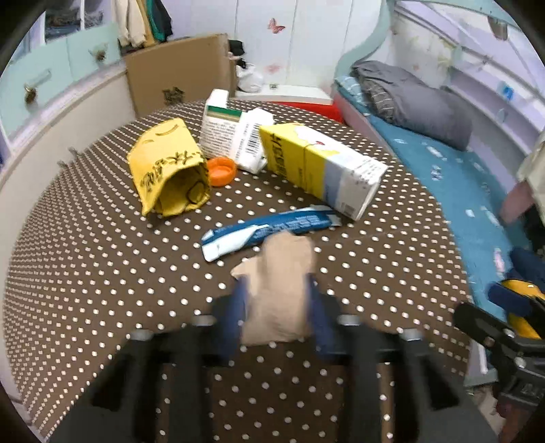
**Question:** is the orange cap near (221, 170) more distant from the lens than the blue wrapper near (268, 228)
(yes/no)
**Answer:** Yes

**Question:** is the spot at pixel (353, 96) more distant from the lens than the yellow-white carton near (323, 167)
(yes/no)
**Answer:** Yes

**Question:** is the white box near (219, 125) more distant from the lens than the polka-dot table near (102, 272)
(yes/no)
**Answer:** Yes

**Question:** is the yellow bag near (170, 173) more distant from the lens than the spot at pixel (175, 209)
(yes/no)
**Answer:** No

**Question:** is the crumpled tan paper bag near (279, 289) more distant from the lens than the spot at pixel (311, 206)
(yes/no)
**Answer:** No

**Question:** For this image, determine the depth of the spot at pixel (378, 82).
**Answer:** 0.924 metres from the camera.

